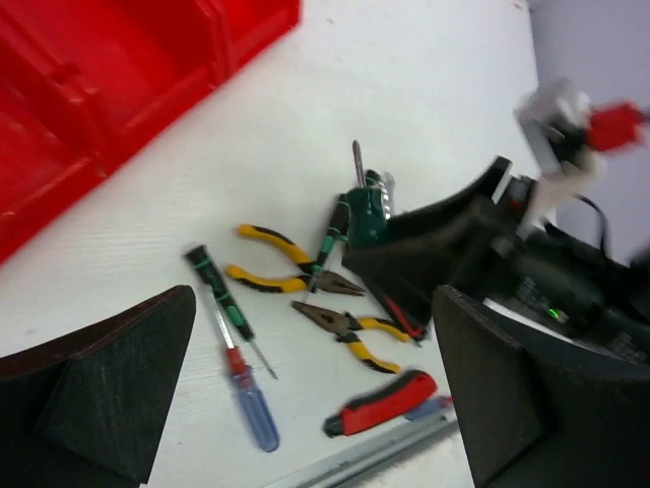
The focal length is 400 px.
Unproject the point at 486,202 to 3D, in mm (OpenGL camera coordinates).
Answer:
(97, 28, -240)

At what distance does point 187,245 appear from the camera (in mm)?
342

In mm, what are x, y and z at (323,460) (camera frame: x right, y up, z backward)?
(-4, -215, -404)

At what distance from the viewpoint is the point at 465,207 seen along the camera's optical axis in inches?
10.48

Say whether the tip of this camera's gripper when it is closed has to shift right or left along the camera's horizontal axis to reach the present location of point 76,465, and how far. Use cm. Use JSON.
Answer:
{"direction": "left", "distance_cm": 4.6}

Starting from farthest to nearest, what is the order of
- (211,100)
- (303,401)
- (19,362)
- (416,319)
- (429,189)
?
(429,189), (303,401), (211,100), (416,319), (19,362)

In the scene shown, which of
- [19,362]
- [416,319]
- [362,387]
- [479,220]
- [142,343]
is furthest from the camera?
[362,387]

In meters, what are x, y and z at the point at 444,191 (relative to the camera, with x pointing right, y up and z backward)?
(0.166, 0.082, -0.562)

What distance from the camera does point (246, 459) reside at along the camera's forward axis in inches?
13.96

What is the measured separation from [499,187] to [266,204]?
0.22 m

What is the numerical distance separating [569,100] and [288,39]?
327mm

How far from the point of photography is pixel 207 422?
0.34 meters

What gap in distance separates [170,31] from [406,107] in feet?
1.05

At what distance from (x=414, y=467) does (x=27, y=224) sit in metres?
0.46

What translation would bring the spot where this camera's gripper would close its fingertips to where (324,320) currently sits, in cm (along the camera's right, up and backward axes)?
(0.3, -5.7, -25.9)

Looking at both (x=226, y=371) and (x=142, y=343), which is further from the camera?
(x=226, y=371)

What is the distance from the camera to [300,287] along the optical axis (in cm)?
39.2

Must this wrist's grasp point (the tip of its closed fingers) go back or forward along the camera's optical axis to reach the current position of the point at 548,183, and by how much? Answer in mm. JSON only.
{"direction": "forward", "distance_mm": 61}

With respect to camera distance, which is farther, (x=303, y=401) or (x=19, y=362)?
(x=303, y=401)

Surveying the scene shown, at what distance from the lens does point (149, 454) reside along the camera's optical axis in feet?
0.37

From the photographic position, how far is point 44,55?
0.743 feet

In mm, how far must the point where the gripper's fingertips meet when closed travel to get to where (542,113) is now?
146

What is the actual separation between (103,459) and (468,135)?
2.072 feet

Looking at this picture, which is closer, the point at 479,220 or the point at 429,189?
the point at 479,220

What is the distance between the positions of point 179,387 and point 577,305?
0.30 meters

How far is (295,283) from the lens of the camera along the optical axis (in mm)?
388

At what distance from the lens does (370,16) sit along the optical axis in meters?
0.51
